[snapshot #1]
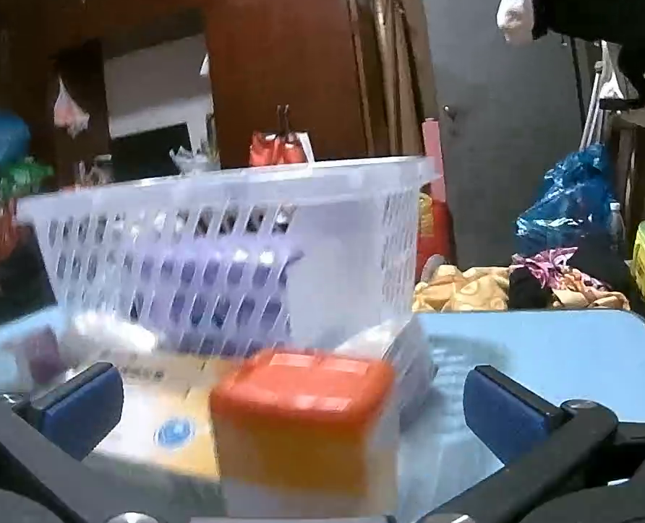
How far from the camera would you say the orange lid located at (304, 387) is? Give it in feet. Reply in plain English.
Maybe 0.5 feet.
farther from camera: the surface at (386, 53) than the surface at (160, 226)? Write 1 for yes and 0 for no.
1
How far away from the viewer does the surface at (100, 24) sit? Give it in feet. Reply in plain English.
The depth is 9.1 feet.
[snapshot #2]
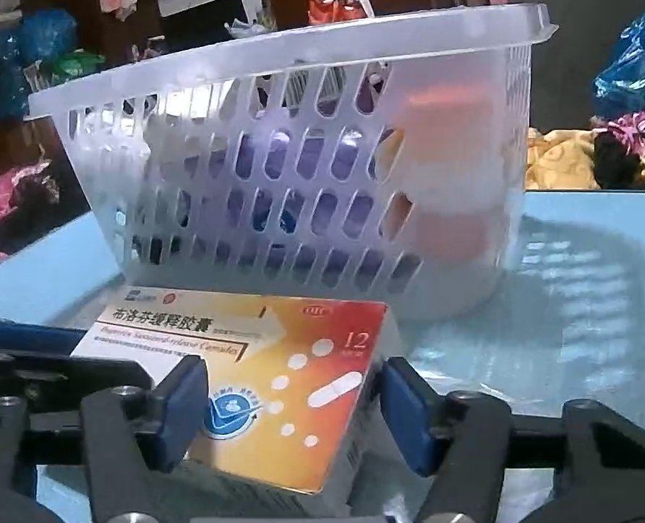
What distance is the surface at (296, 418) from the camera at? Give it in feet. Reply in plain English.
Its depth is about 0.4 feet.
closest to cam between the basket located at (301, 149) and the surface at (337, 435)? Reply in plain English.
Pretty sure it's the surface at (337, 435).
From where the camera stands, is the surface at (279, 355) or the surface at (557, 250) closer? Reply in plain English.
That would be the surface at (279, 355).
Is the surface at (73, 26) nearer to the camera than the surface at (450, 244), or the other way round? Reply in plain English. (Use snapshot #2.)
I'd say the surface at (450, 244).
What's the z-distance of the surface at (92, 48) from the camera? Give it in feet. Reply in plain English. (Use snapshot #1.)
Depth: 9.9 feet.
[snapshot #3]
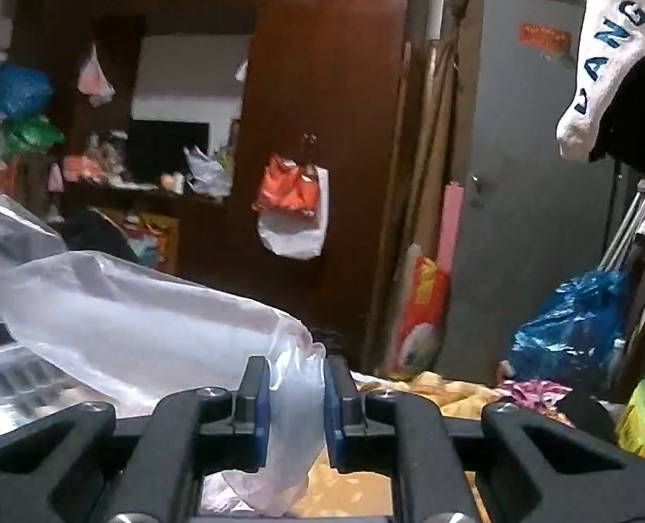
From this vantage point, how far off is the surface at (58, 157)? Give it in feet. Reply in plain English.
Around 9.7 feet.
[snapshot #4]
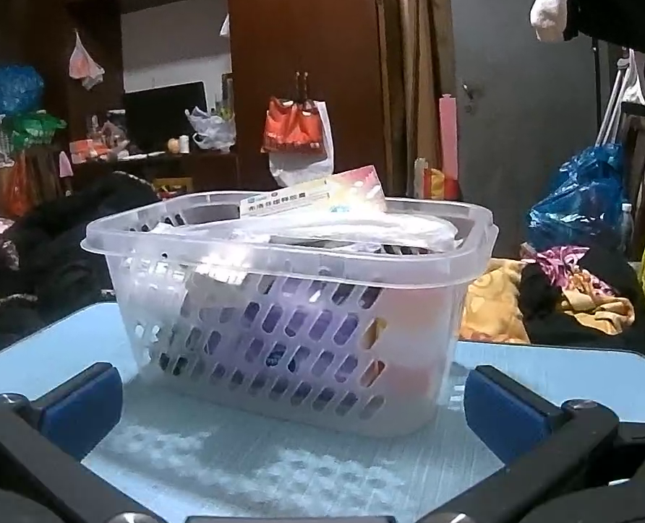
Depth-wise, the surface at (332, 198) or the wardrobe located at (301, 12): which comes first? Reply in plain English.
The surface at (332, 198) is nearer.
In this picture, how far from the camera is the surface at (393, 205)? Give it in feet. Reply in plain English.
Around 1.5 feet.
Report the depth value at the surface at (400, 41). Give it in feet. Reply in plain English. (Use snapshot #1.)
8.9 feet or so.
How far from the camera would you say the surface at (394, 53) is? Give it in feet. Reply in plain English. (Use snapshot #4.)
Roughly 8.3 feet from the viewpoint.
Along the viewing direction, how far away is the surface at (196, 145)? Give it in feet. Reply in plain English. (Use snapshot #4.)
About 9.5 feet.
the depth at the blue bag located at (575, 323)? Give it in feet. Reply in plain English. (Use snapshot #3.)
That's 4.5 feet.
